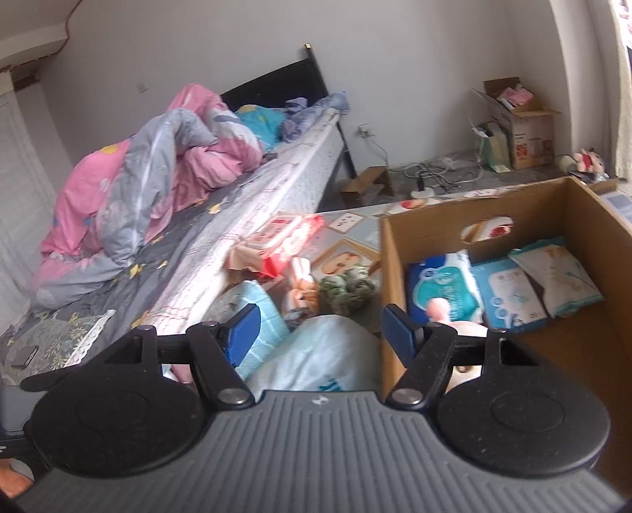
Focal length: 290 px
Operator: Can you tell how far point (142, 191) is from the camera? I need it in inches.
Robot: Point (142, 191) sits about 32.9in away.
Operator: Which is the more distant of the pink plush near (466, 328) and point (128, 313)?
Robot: Point (128, 313).
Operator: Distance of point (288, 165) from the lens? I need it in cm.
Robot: Its depth is about 102.5cm.
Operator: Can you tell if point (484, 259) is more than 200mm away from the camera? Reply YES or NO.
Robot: YES
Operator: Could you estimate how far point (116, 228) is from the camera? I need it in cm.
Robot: Roughly 82.9cm from the viewpoint.
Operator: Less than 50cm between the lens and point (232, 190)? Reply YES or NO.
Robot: NO
